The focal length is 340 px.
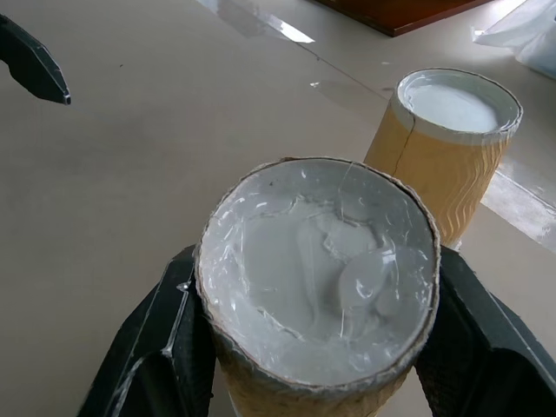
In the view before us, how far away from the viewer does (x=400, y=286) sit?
0.222 ft

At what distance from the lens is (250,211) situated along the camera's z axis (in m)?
0.082

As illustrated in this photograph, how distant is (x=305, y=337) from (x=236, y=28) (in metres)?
0.397

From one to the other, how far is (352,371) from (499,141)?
0.114m

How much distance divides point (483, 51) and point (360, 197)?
382 millimetres

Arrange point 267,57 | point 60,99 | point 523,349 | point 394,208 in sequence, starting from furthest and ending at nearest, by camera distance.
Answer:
point 267,57
point 60,99
point 394,208
point 523,349

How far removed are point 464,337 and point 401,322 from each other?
0.011m

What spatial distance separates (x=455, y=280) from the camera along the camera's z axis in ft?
0.226

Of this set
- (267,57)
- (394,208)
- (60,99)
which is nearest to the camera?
(394,208)

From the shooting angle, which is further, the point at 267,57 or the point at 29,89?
the point at 267,57

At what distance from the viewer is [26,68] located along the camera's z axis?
18.7cm

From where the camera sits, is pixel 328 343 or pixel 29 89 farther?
pixel 29 89

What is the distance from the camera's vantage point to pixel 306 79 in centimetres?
31.6

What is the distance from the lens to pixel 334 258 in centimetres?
7.4

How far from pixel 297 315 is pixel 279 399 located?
15 millimetres

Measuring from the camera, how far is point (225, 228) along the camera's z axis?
0.079 meters

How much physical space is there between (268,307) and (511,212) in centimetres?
20.8

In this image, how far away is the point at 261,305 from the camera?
69 millimetres

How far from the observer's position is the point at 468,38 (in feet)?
1.250

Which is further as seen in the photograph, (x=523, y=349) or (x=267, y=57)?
(x=267, y=57)

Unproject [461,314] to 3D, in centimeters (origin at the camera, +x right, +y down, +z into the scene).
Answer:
(3.5, 2.0, 6.4)

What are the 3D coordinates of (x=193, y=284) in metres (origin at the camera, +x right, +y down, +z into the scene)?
(-0.017, 0.016, 0.074)

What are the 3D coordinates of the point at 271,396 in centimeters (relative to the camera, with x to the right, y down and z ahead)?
(0.0, 3.5, 6.4)
